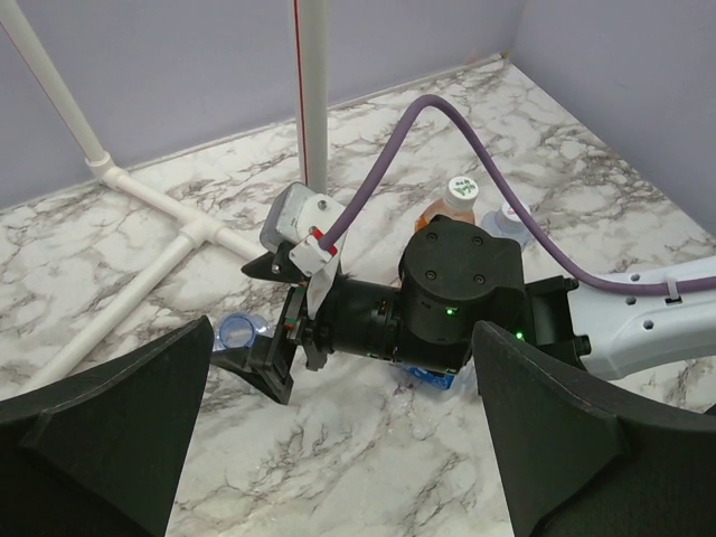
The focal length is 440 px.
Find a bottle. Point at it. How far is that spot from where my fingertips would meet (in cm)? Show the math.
Where the fingertips would meet: at (341, 329), depth ≈ 14.9 cm
Bottle: at (503, 224), depth ≈ 46.3 cm
Forward = object depth - fingertip depth = 46.3 - 14.9 = 31.4 cm
Right of the fingertips ≈ 15.7 cm
Down from the fingertips ≈ -7.1 cm
Straight-line distance = √(forward² + right² + down²) = √(31.4² + 15.7² + (-7.1)²) = 35.8 cm
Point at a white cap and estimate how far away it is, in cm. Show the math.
Pixel: (461, 192)
Opposite edges: (456, 209), (466, 177)
Apparent size = √((466 - 456)² + (209 - 177)²) = 34 px
True size ≈ 3.2 cm
Distance = focal length · true size / apparent size = 440 · 3.2 / 34 = 41.4 cm
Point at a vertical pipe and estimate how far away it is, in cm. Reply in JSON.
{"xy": [314, 148], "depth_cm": 36.2}
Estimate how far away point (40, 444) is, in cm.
6.9
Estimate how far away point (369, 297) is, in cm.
31.8
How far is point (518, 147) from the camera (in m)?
0.784
